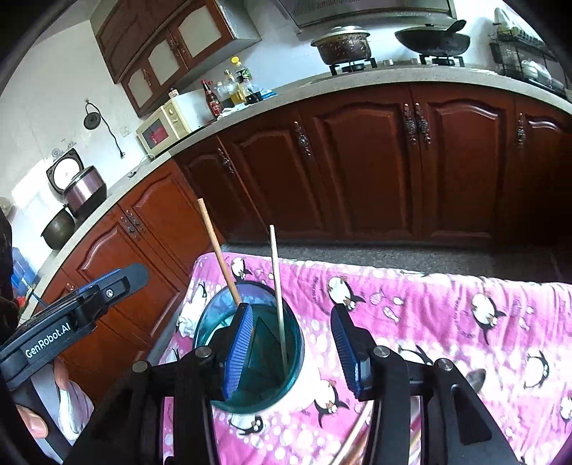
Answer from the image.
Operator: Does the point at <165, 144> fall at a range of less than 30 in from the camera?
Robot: No
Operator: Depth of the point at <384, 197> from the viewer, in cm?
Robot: Approximately 81.1 cm
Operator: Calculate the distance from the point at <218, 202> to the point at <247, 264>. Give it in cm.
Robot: Approximately 94.8 cm
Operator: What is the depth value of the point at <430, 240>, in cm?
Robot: Approximately 85.2 cm
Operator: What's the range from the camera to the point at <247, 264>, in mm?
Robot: Approximately 382 mm
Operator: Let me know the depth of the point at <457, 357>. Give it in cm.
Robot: Approximately 18.5 cm
